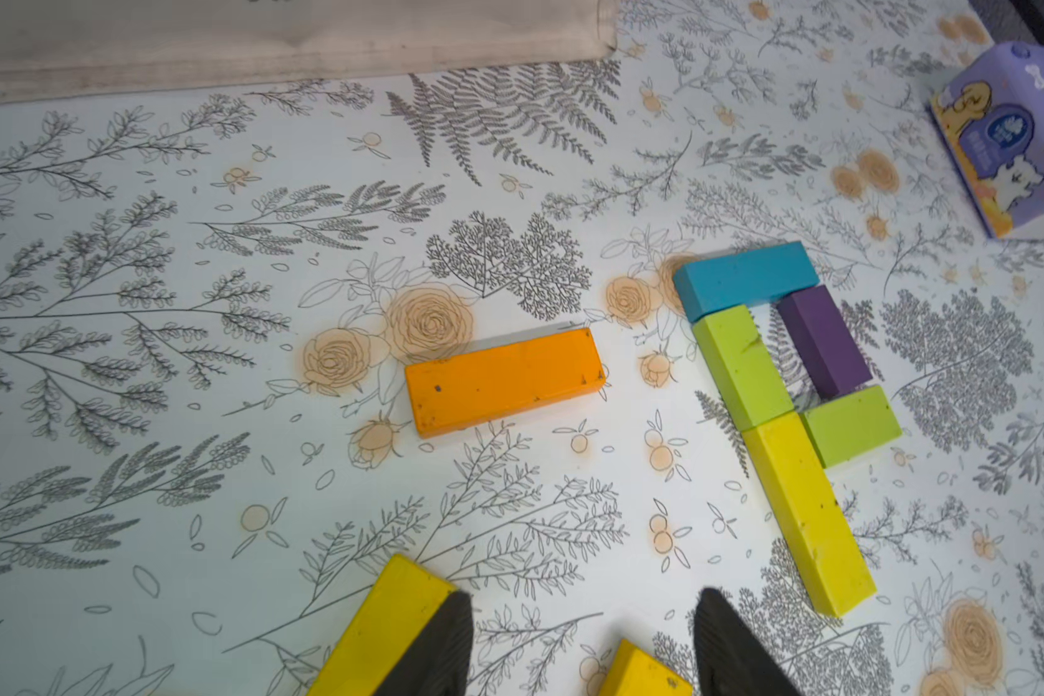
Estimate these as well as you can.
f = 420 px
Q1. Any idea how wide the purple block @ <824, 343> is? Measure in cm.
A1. Probably around 3.2 centimeters.

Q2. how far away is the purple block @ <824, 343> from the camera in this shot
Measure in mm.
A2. Its depth is about 243 millimeters.

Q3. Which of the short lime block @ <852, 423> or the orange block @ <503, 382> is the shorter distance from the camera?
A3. The orange block.

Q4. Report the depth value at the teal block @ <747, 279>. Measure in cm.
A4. Maybe 24.3 centimeters.

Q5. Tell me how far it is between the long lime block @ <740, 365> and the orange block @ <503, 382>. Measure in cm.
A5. Around 12.5 centimeters.

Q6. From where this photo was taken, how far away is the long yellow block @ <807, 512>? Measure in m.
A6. Close to 0.208 meters.

